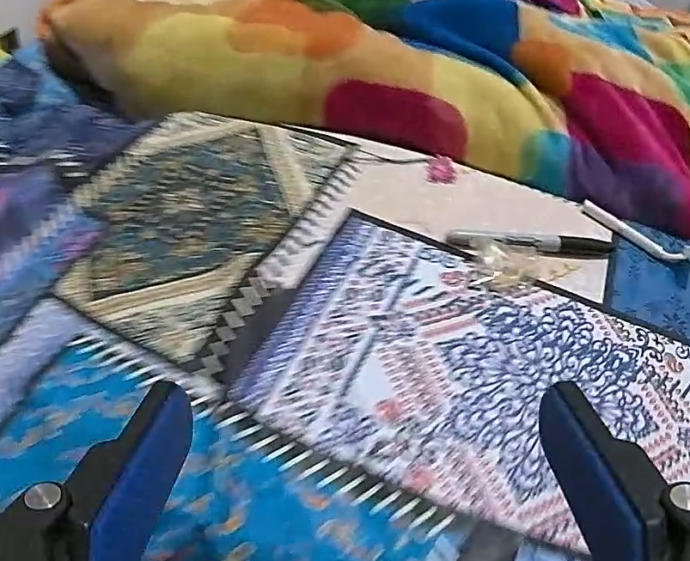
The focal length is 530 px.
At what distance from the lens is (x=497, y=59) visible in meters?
0.479

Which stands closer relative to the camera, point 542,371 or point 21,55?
point 542,371

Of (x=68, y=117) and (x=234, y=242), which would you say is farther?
(x=68, y=117)

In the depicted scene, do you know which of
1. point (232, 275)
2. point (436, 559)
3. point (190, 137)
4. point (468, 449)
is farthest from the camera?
point (190, 137)

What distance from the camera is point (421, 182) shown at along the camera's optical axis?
1.322 ft

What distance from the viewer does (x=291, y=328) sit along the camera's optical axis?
31.0 cm

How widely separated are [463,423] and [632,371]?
0.400 ft

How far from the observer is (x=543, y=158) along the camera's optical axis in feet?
1.465

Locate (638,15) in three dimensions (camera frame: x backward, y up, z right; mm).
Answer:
(-818, 511, 570)

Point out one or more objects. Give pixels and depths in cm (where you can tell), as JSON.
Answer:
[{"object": "colourful blanket", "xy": [451, 41], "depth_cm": 50.1}, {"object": "small clear wrapper", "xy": [503, 265]}]

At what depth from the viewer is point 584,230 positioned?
1.236 feet

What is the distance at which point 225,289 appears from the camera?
0.327 m

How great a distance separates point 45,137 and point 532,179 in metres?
0.453

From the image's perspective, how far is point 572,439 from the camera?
3.67 inches

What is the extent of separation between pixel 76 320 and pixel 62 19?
18.35 inches

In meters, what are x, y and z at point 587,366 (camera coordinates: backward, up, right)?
(-0.300, -0.055, 0.150)

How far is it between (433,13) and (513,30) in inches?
3.74

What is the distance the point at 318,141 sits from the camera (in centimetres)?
43.4
